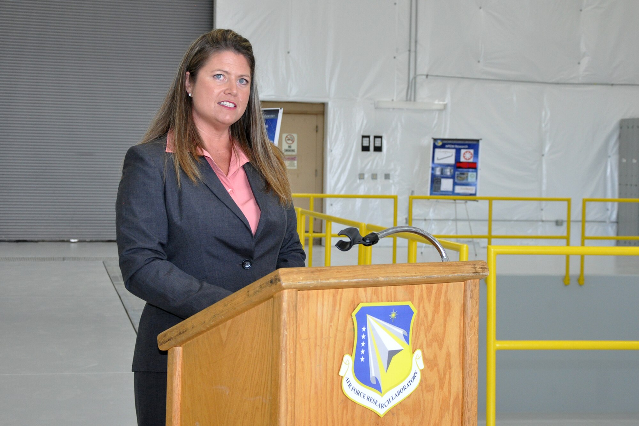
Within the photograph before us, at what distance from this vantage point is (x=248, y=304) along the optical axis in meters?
1.12

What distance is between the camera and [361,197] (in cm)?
954

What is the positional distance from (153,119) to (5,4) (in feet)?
33.6

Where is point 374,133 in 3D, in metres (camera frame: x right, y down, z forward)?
(0.95, -1.36, 10.78)

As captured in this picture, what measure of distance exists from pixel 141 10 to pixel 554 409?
8854 mm

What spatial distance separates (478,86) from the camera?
11055mm

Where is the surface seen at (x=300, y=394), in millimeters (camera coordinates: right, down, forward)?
(-32, 313, 1083)

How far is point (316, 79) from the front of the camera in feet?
35.0

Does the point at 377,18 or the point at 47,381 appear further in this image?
the point at 377,18

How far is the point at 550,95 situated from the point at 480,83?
52.9 inches

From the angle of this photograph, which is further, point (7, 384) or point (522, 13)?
point (522, 13)

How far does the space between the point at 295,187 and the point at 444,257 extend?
30.8 feet

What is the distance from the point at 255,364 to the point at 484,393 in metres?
5.79

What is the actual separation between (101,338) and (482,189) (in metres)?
7.71

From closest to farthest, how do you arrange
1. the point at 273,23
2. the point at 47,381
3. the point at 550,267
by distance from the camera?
the point at 47,381 < the point at 550,267 < the point at 273,23

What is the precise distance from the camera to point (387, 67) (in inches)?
427

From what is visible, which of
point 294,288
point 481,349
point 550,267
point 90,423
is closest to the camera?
point 294,288

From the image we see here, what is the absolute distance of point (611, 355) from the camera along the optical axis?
8.15 m

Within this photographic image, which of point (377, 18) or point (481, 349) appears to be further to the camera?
point (377, 18)

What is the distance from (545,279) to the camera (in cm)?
785

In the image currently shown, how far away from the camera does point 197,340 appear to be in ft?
4.20

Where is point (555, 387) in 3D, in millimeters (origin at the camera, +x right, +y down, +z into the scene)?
(3087, 2275, 8211)

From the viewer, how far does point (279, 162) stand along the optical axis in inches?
75.6
